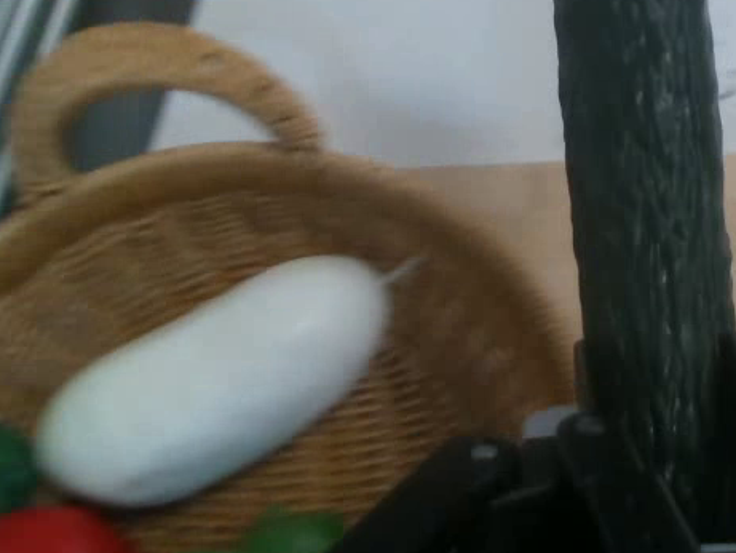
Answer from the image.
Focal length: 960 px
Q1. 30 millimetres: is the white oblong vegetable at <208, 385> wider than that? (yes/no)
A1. yes

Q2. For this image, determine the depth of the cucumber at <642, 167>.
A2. around 16.3 centimetres

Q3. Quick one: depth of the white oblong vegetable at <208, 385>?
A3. around 31.8 centimetres

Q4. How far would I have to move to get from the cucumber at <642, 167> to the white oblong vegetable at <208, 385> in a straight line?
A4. around 20.6 centimetres

